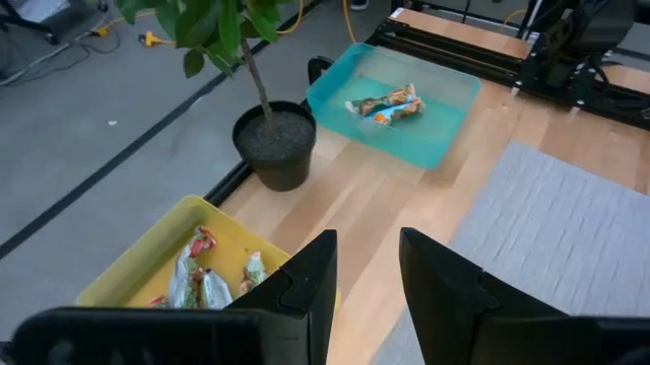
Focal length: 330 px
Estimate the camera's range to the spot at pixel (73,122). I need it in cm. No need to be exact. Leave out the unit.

195

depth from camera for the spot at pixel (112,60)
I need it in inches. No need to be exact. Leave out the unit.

91

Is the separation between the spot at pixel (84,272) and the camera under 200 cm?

Yes

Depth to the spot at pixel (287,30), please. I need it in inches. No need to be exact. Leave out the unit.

96

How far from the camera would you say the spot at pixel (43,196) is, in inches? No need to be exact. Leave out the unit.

64

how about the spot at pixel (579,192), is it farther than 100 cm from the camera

No

